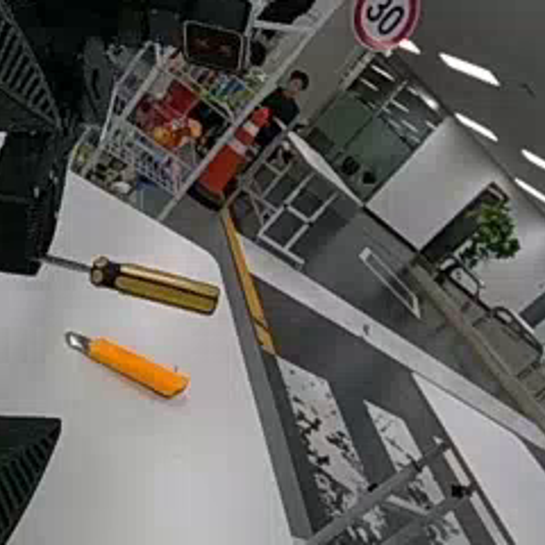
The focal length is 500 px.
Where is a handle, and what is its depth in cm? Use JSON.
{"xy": [164, 380], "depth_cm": 56.8}
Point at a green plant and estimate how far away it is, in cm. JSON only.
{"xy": [496, 244], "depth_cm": 711.8}
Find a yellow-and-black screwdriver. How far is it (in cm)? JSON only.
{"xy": [144, 282], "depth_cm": 30.3}
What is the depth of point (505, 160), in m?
7.042
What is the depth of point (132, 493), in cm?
44.9
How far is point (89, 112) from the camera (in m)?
0.346
